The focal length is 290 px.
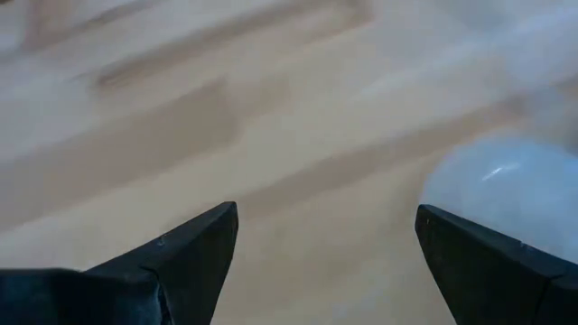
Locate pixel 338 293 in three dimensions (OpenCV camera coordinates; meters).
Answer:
(0.022, 0.061, 0.139)

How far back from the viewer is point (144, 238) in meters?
0.157

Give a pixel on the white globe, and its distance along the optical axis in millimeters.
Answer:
(506,184), 145 millimeters

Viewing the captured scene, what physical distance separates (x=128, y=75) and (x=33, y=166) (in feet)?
0.264

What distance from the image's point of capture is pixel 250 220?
0.506 feet

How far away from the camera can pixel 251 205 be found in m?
0.157

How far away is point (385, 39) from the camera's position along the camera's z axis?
0.587 feet

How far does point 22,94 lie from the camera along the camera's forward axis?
0.198 m

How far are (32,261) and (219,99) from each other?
0.137m

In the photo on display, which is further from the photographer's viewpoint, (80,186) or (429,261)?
(80,186)

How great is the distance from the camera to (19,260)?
6.33 inches

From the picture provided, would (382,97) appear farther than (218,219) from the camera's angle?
Yes

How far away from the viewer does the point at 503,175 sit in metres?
0.146

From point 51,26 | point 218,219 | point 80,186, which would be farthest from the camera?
point 51,26

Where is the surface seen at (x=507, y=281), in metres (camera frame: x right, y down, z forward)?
(0.048, 0.026, 0.064)

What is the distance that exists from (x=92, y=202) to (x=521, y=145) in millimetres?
237

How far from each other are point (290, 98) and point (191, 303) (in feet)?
0.420

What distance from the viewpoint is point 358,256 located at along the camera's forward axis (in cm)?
14.3
